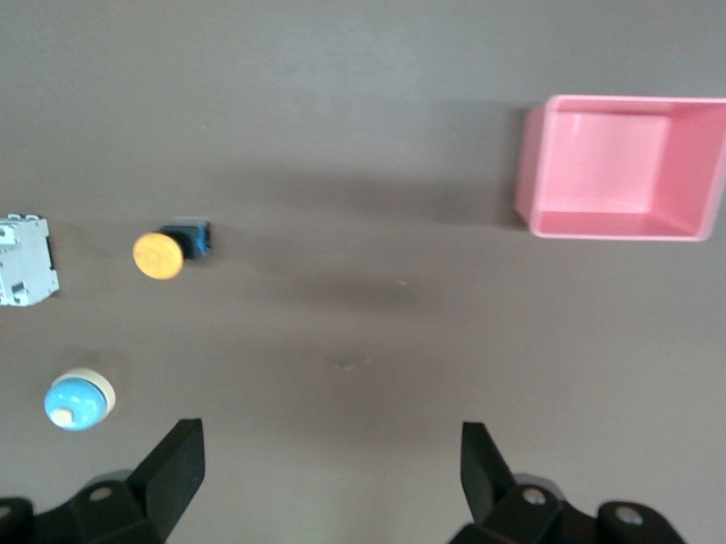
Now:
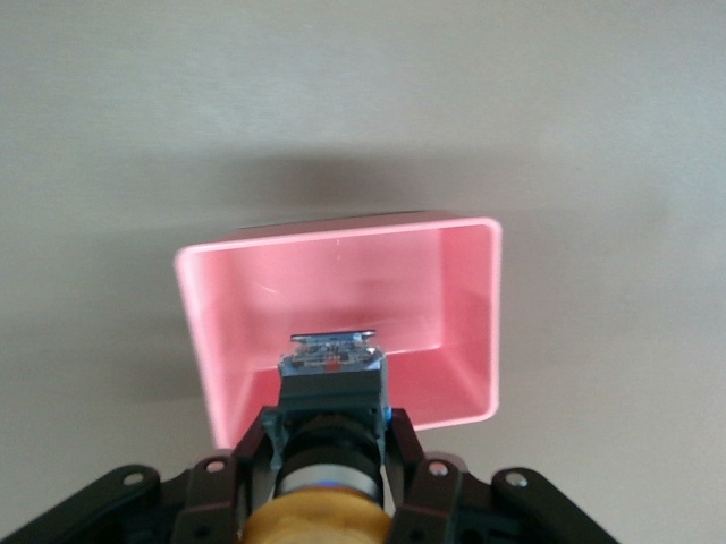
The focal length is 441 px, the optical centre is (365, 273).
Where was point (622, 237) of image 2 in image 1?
out of view
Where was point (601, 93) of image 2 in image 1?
out of view
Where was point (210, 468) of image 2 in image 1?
on the gripper
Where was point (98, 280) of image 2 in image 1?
[439, 126]
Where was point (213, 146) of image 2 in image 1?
[535, 44]
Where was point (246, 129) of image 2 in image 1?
[559, 35]
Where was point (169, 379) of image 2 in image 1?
[462, 203]
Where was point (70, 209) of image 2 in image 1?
[438, 75]
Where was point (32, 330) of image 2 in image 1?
[390, 155]
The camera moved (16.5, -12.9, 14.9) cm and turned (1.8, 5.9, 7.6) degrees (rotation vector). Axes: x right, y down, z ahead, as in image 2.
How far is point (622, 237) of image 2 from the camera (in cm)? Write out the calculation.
In image 1: out of view, so can't triangulate
Depth by eye ≈ 29.3 cm
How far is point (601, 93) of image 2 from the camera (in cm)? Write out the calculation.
In image 1: out of view, so can't triangulate
Depth by eye ≈ 26.4 cm
